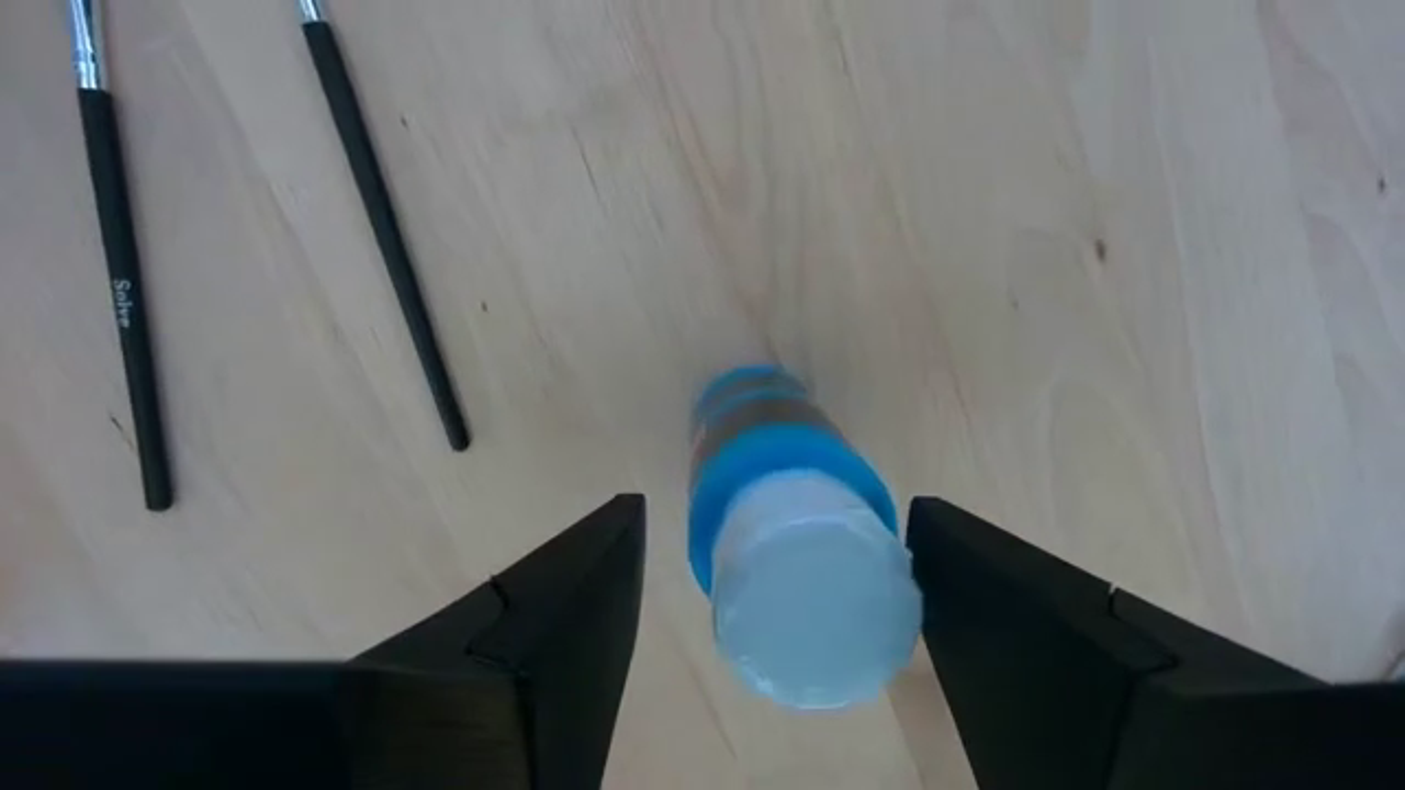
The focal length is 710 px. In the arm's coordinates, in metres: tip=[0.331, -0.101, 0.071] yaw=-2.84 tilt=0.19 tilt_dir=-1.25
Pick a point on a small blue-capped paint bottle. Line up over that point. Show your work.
Small blue-capped paint bottle: pixel (797, 556)
Where the gripper would land: (774, 525)
Gap right in the image: about 0.001 m
Gap up in the image: about 0.003 m
Image right, in the arm's axes = (cos(yaw), sin(yaw)) = (cos(-2.84), sin(-2.84)) = (-0.955, -0.297)
Image up, in the arm's axes = (-sin(yaw), cos(yaw)) = (0.297, -0.955)
Move = gap right * image right + gap up * image up = 0.001 * (-0.955, -0.297) + 0.003 * (0.297, -0.955) = (0.000, -0.003) m
Goal = tip + move = (0.331, -0.101) + (0.000, -0.003) = (0.331, -0.104) m
Distance to move = sqrt(0.000^2 + (-0.003)^2) = 0.003 m
Already lined up (within 0.02 m)? 0.003 < 0.02, so yes
